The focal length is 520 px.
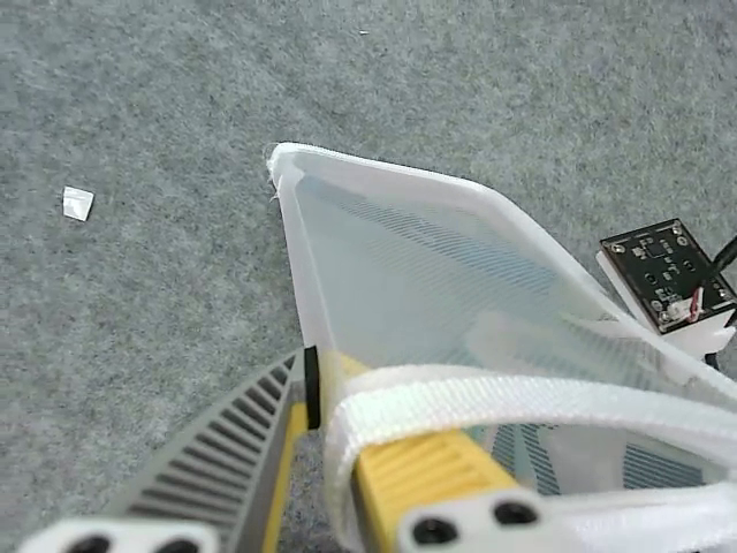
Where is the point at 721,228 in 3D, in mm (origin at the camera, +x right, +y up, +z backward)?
(231, 25, -332)

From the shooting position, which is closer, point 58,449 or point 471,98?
point 58,449

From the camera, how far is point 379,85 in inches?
11.37

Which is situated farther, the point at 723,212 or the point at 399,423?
the point at 723,212

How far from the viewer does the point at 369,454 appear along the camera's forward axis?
9.6 cm

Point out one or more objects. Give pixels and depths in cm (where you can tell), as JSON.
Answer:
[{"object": "paper scrap", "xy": [78, 203], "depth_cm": 25.3}, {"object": "little circuit board", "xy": [666, 267]}]

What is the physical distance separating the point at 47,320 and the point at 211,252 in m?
0.08

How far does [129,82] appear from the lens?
26.1 centimetres

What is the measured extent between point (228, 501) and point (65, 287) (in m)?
0.21

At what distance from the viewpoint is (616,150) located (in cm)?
31.9

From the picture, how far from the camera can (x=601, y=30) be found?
0.32m

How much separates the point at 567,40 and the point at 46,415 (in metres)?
0.35

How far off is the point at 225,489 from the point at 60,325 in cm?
20.5

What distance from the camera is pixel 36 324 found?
247 millimetres

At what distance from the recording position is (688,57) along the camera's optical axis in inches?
13.13

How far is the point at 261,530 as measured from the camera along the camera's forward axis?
0.09 meters

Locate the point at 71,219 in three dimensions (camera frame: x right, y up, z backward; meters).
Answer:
(-0.136, 0.023, -0.252)
